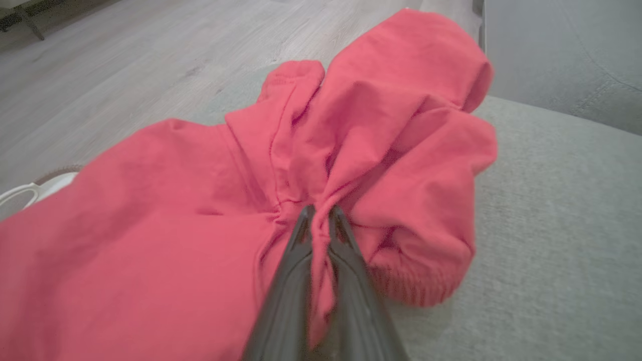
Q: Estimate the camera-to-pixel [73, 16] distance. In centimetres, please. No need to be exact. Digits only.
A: 123
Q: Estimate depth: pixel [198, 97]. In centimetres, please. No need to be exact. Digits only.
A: 81
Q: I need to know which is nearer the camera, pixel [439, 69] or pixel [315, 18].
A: pixel [439, 69]
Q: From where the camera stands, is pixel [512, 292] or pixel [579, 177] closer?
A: pixel [512, 292]
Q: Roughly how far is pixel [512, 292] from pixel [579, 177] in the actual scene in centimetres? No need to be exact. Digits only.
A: 9
